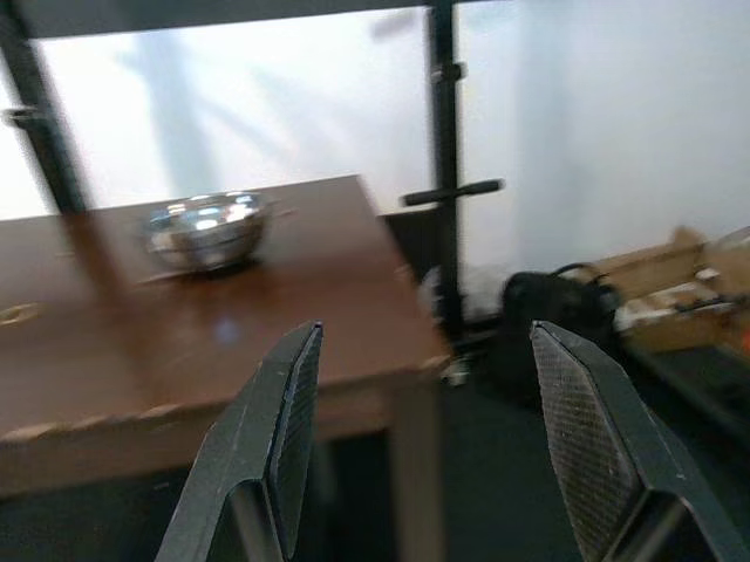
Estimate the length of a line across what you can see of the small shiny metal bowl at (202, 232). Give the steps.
Real span ≈ 12.8 cm
Opposite edges: (146, 239), (266, 226)
Span in the image = √((266 − 146)² + (239 − 226)²) = 121 px
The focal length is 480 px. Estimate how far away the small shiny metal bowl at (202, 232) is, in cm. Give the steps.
Distance from the camera = focal length × real span / span in the image = 480 × 12.8 / 121 = 50.8 cm
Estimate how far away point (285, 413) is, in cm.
7.7
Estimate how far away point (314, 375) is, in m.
0.097
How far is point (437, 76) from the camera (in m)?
0.952
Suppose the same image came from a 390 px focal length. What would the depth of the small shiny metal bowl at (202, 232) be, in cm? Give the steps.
Distance from the camera = focal length × real span / span in the image = 390 × 12.8 / 121 = 41.3 cm
